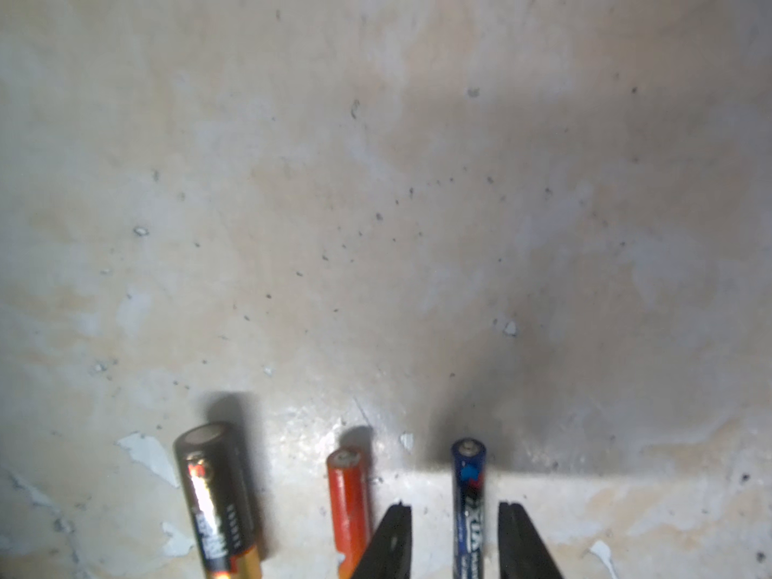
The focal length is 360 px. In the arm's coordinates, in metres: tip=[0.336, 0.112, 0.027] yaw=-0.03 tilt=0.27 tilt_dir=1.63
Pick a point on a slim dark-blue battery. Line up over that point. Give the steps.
Slim dark-blue battery: pixel (467, 515)
Spot straight below the gripper: (455, 510)
Offset right in the picture: about 0.004 m
Offset up in the picture: about -0.002 m
Picture right, in the arm's axes = (cos(yaw), sin(yaw)) = (cos(-0.03), sin(-0.03)) = (1.000, -0.030)
Picture up, in the arm's axes = (-sin(yaw), cos(yaw)) = (0.030, 1.000)
Move = offset right * picture right + offset up * picture up = 0.004 * (1.000, -0.030) + (-0.002) * (0.030, 1.000) = (0.004, -0.002) m
New position = tip + move = (0.336, 0.112) + (0.004, -0.002) = (0.340, 0.110) m
Length of the move = sqrt(0.004^2 + (-0.002)^2) = 0.004 m
Lined up before the move (within 0.02 m)? 0.004 < 0.02, so yes
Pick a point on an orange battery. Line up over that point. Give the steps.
Orange battery: pixel (348, 494)
Spot straight below the gripper: (455, 510)
Offset right in the picture: about -0.029 m
Offset up in the picture: about 0.004 m
Picture right, in the arm's axes = (cos(yaw), sin(yaw)) = (cos(-0.03), sin(-0.03)) = (1.000, -0.030)
Picture up, in the arm's axes = (-sin(yaw), cos(yaw)) = (0.030, 1.000)
Move = offset right * picture right + offset up * picture up = -0.029 * (1.000, -0.030) + 0.004 * (0.030, 1.000) = (-0.029, 0.005) m
New position = tip + move = (0.336, 0.112) + (-0.029, 0.005) = (0.307, 0.117) m
Length of the move = sqrt((-0.029)^2 + 0.005^2) = 0.029 m
Lined up before the move (within 0.02 m)? 0.029 >= 0.02, so no
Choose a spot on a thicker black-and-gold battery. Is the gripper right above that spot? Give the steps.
Thicker black-and-gold battery: pixel (220, 515)
Spot straight below the gripper: (455, 510)
Offset right in the picture: about -0.063 m
Offset up in the picture: about 0.000 m
Picture right, in the arm's axes = (cos(yaw), sin(yaw)) = (cos(-0.03), sin(-0.03)) = (1.000, -0.030)
Picture up, in the arm's axes = (-sin(yaw), cos(yaw)) = (0.030, 1.000)
Move = offset right * picture right + offset up * picture up = -0.063 * (1.000, -0.030) + 0.000 * (0.030, 1.000) = (-0.063, 0.002) m
New position = tip + move = (0.336, 0.112) + (-0.063, 0.002) = (0.273, 0.114) m
Length of the move = sqrt((-0.063)^2 + 0.002^2) = 0.063 m
Lined up (within 0.02 m)? 0.063 >= 0.02, so no
